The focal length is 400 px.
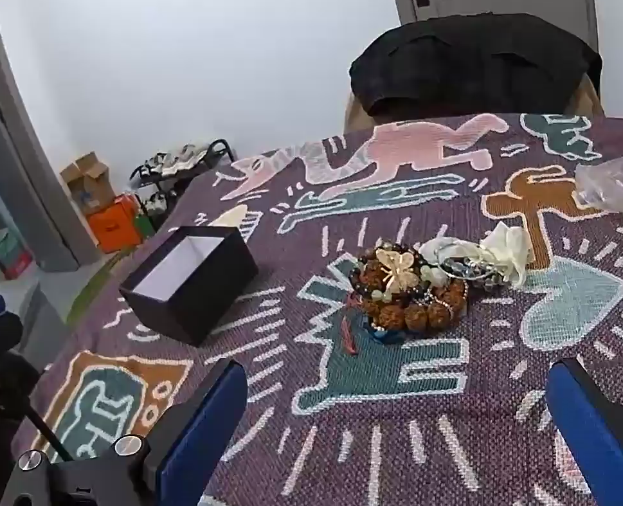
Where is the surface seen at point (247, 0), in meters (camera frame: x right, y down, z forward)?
(-0.363, -1.171, 1.589)

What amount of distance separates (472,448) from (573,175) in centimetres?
34.6

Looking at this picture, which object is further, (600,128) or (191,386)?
(600,128)

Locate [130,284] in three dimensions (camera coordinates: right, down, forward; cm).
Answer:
(-20.4, 3.4, 40.9)

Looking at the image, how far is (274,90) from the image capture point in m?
1.846

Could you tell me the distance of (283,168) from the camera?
645mm

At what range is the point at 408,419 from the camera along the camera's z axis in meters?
0.235

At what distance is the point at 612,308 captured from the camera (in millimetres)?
232

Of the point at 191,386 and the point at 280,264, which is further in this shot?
the point at 280,264

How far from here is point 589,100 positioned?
0.550 m

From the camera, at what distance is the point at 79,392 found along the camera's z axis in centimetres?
37.2

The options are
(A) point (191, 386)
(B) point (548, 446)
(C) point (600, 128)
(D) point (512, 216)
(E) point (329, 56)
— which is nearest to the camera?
(B) point (548, 446)

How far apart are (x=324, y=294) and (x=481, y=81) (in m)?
0.541

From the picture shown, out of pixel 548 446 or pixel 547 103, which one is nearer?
pixel 548 446

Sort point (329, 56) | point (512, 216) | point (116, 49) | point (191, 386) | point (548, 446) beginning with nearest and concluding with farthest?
point (548, 446) < point (191, 386) < point (512, 216) < point (329, 56) < point (116, 49)

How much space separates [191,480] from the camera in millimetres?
77

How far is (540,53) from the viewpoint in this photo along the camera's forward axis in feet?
1.847

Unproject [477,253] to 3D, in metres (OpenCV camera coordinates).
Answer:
(0.133, 0.001, 0.299)

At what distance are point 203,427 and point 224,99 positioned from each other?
2.073 metres

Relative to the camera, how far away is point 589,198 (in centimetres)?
32.8

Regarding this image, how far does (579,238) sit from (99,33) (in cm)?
250.3

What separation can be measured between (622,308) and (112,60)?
250.3 centimetres

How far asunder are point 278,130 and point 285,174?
143.5 cm
